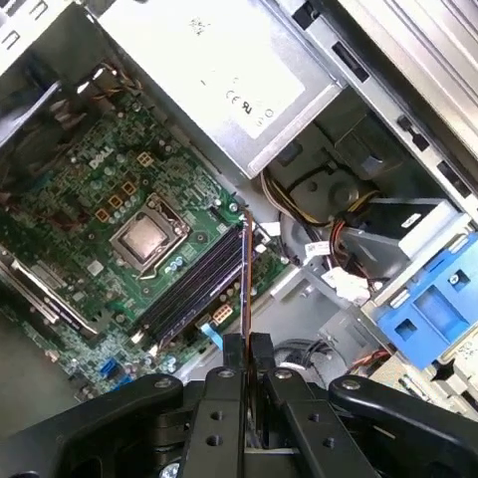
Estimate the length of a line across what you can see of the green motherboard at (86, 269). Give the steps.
True size: about 24.1 cm
Endpoints: (22, 327), (203, 166)
Size in pixels = sqrt((203 - 22)^2 + (327 - 166)^2) = 242 px
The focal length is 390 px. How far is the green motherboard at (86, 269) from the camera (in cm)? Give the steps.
Distance = focal length * true size / size in pixels = 390 * 24.1 / 242 = 38.8 cm
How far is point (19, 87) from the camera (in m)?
0.234
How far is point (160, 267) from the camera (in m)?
0.386
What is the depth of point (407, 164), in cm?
25.6
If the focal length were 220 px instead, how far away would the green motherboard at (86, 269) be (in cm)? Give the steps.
Distance = focal length * true size / size in pixels = 220 * 24.1 / 242 = 21.9 cm
